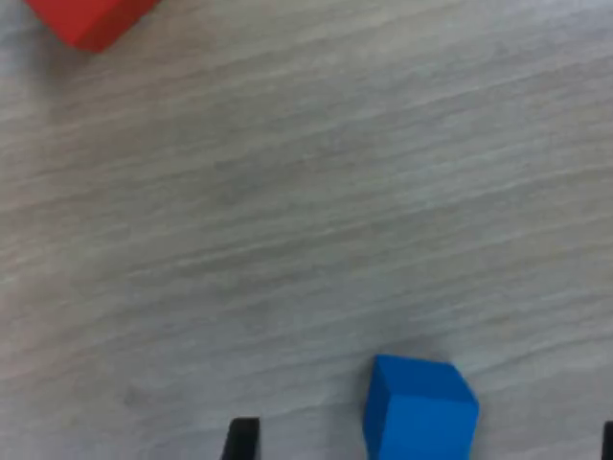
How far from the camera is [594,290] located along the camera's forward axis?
0.589 ft

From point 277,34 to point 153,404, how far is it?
11.7 cm

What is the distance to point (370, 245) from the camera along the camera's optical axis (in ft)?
0.568

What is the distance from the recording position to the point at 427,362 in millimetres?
181

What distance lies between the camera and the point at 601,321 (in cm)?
18.2

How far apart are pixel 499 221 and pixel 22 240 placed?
0.452ft

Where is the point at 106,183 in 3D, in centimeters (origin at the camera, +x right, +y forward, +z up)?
(-5.6, 16.6, 1.4)

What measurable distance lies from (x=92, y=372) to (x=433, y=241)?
0.110 m

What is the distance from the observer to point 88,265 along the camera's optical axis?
17.1 centimetres

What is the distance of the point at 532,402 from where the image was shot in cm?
18.8

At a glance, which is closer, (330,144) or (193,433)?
(330,144)

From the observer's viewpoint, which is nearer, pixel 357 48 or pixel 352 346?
pixel 357 48

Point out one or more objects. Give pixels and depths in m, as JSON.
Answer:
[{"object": "blue cube", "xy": [420, 409], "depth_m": 0.159}]

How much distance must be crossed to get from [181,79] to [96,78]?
0.074 feet

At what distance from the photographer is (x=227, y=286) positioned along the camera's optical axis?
0.175m

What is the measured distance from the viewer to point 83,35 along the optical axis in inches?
5.26

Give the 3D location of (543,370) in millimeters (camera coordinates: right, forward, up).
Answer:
(75, 186, -44)
